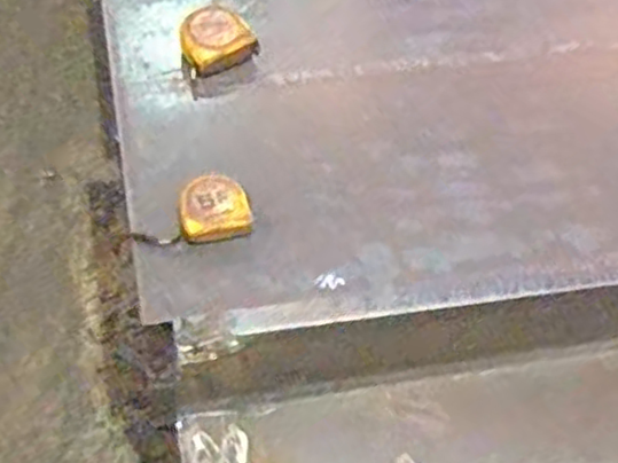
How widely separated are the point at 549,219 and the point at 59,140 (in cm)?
111.1

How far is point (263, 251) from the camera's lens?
2.548ft

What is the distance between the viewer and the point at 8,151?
1611 mm

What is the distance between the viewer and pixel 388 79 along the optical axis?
2.962 feet

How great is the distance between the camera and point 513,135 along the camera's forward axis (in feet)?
2.94

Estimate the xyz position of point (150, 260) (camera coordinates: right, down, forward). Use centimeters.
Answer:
(-15.3, 2.8, 75.6)

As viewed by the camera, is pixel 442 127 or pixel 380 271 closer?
pixel 380 271

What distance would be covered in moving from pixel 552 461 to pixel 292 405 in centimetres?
29.2

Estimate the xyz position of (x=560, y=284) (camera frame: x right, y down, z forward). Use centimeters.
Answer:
(23.4, 5.0, 74.8)

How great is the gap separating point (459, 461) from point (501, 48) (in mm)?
483

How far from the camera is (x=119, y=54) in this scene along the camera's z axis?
860 mm

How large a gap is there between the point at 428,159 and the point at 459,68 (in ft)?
0.44

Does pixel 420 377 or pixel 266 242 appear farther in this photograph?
pixel 420 377

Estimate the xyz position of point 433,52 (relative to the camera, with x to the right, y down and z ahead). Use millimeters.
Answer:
(145, -209, 924)

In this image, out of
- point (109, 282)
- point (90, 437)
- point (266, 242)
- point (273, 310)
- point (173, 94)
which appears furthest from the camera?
point (109, 282)

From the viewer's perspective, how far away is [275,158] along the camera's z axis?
853mm

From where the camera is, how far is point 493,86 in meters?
0.92

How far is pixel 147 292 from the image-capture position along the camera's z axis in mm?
749

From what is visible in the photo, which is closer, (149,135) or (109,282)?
(149,135)

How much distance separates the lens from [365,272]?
0.80 m

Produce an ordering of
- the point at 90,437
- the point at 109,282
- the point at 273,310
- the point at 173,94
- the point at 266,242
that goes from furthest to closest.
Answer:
1. the point at 109,282
2. the point at 90,437
3. the point at 173,94
4. the point at 266,242
5. the point at 273,310

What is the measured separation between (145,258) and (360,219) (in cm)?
22.8

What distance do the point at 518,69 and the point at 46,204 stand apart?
3.378 ft
